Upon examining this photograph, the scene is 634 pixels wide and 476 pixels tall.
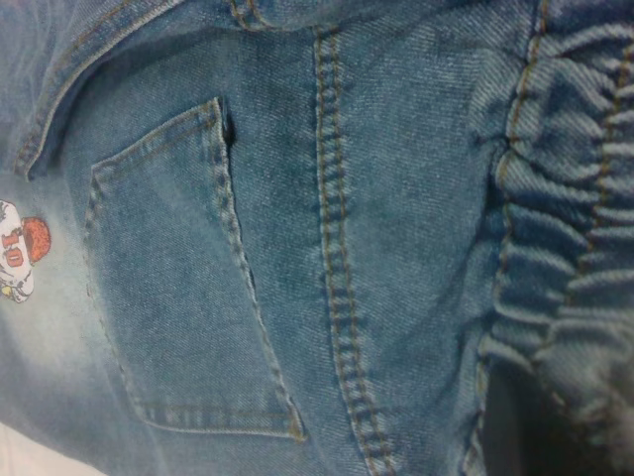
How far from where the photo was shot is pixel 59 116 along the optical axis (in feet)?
0.821

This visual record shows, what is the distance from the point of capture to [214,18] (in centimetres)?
17.4

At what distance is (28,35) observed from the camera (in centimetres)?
25.5

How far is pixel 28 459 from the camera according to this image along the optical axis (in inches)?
16.21
